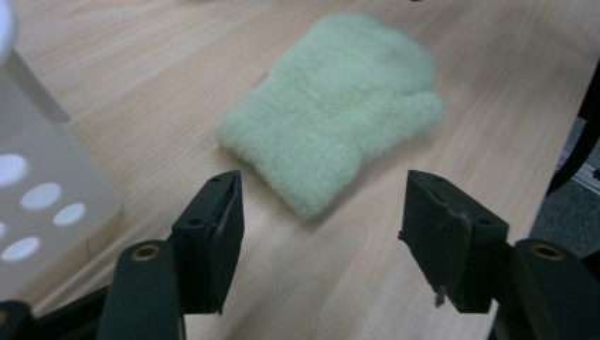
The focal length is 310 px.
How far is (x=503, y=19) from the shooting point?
231 millimetres

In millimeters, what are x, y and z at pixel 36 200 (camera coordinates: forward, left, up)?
(83, 72, -8)

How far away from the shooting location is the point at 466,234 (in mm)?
68

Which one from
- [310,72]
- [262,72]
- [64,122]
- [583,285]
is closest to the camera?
[583,285]

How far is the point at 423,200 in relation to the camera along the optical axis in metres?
0.084

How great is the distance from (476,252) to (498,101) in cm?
15.5

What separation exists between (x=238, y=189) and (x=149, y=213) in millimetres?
55

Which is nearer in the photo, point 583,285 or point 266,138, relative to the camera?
point 583,285

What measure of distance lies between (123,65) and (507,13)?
0.892 ft

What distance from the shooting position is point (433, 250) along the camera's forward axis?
0.081 meters

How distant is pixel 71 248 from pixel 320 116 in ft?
0.349

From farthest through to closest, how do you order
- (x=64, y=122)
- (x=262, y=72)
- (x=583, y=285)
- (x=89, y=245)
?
1. (x=262, y=72)
2. (x=89, y=245)
3. (x=64, y=122)
4. (x=583, y=285)

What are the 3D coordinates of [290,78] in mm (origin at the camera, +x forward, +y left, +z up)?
(139, 4, 41)

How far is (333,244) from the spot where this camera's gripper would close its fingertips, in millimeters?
27

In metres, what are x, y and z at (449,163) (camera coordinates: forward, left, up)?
(0.156, -0.076, 0.003)

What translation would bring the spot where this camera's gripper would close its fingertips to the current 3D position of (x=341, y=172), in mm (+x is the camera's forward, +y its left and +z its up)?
(12, -7, 7)

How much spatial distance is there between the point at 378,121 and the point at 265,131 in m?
0.049

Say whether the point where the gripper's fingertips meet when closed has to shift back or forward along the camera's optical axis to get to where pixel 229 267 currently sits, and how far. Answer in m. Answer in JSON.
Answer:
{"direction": "back", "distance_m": 0.031}

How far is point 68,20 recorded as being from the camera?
17.1 cm

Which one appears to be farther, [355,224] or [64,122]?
[355,224]

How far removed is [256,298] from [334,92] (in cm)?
9.0

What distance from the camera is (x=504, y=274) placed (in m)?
0.066

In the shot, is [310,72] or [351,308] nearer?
[351,308]

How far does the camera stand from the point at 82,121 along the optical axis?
0.460 feet

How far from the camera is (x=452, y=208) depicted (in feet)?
0.242

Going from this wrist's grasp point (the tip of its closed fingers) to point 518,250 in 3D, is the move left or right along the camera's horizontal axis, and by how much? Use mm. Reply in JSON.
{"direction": "right", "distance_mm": 36}

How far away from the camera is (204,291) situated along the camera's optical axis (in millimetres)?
69
